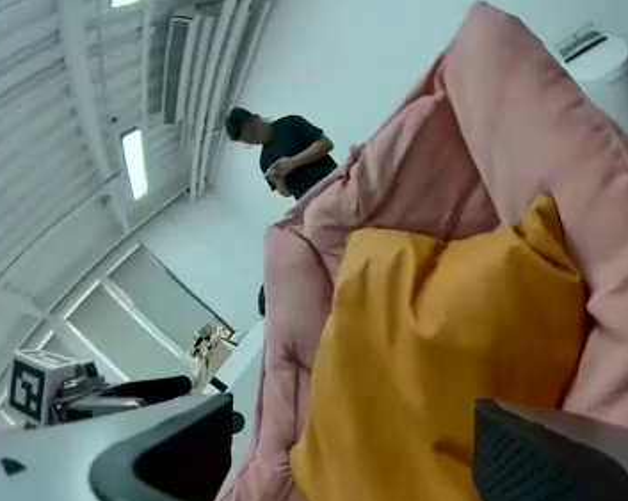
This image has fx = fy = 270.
How far away from the viewer does the spot at pixel (191, 338) sit? Spell it out.
Answer: Three hundred ninety-two centimetres
what's the real distance the spot at pixel (289, 246) to the spot at pixel (376, 240)
Spell it out.
Answer: Twenty-nine centimetres
Where along the depth axis is the spot at pixel (223, 292), counting from the camera? Spell it out.
Answer: Four hundred twenty-five centimetres
For this image, determine the depth of the spot at pixel (289, 246). Spell it out.
Answer: Sixty-one centimetres
Give the depth of the spot at pixel (159, 130) relative to the camera. Spell it out.
Answer: Two hundred ninety-three centimetres
How far would I have to move to get from the spot at pixel (426, 164) to the spot at pixel (223, 135) in a straight line? Spell it out.
Answer: Three hundred eighty-one centimetres
